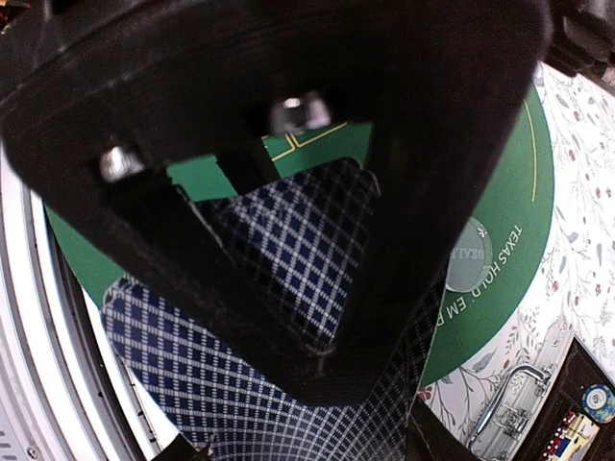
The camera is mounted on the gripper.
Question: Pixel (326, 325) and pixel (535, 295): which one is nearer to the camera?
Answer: Pixel (326, 325).

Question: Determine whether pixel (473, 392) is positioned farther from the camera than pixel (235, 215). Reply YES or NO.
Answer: YES.

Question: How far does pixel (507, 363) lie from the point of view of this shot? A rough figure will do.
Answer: 25 centimeters.

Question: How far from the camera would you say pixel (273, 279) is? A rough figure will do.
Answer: 7 centimeters.

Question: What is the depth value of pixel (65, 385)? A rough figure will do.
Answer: 16 centimeters.

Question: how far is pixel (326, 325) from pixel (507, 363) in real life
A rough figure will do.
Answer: 27 centimeters.

